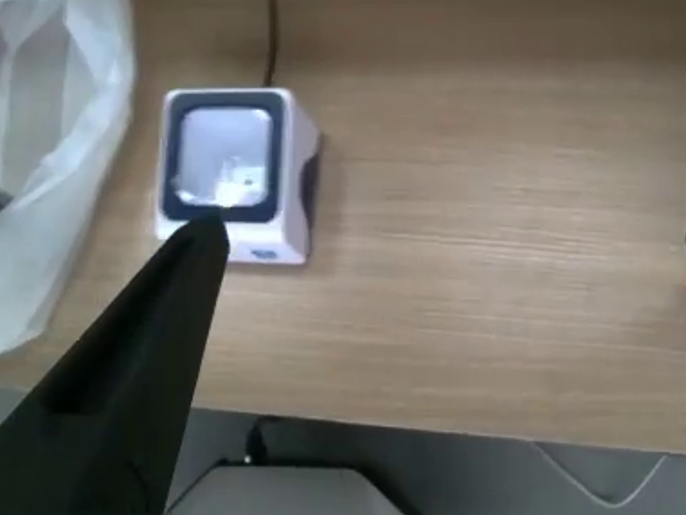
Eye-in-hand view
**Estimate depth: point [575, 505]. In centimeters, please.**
101 centimeters.

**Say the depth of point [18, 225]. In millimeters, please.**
427 millimeters.

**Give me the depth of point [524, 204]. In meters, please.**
0.42 meters.

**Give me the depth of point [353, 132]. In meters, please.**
0.46 meters.

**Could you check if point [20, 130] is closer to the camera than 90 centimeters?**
Yep.

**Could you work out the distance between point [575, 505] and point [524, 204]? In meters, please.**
0.82 meters.

